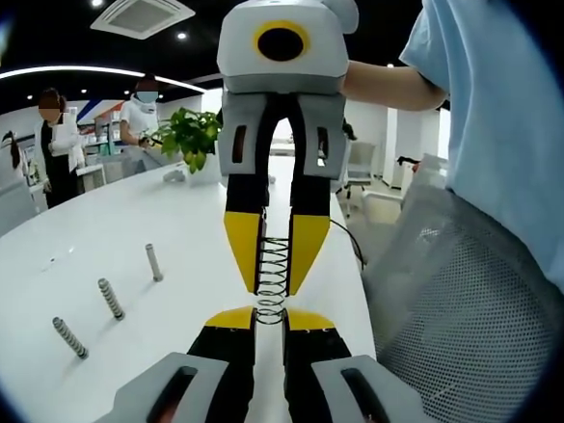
[request] What's the z-distance of the point at column 365, row 146 from the camera, in m? A rough figure will do.
[reply] roughly 2.47 meters
[request] At what distance from the camera does the point at column 201, row 176 appear, in m? A rough figure will do.
[reply] roughly 0.77 meters
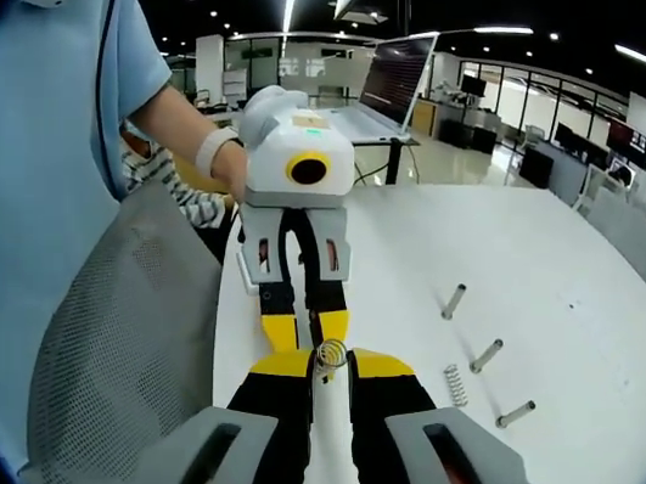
[request] What's the z-distance of the point at column 504, row 189 from the camera, in m? A rough figure will do.
[reply] roughly 0.71 meters
[request] At what distance from the camera does the point at column 285, row 40 appear, in m? A rough figure will do.
[reply] roughly 4.53 meters
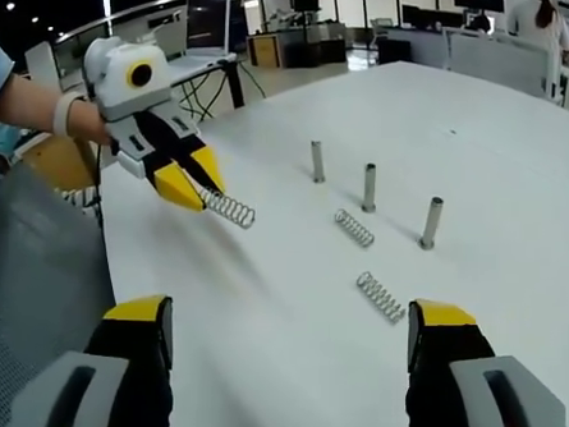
[request] What's the z-distance of the point at column 492, row 209 from the camera, in m? A rough figure will do.
[reply] roughly 0.27 meters
[request] At what distance from the camera does the point at column 102, row 308 appear, in m? A rough figure will do.
[reply] roughly 0.25 meters
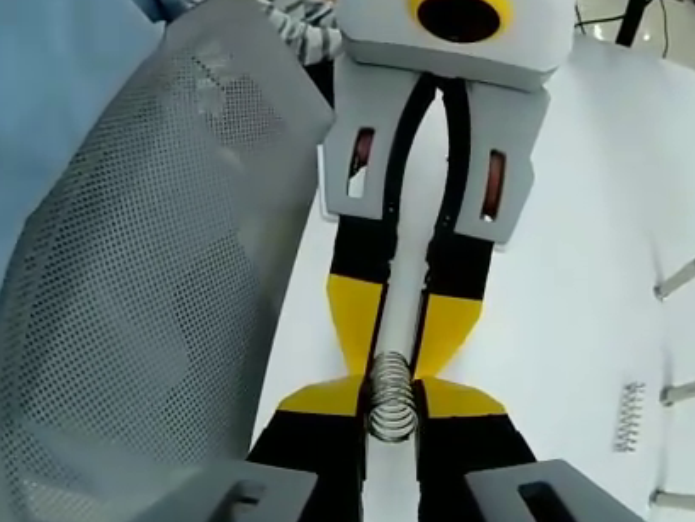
[request] What's the z-distance of the point at column 588, row 92 from the camera, in m? A rough figure will do.
[reply] roughly 0.32 meters
[request] At what distance from the camera does the point at column 473, row 62 appear, in m? A rough figure will do.
[reply] roughly 0.10 meters
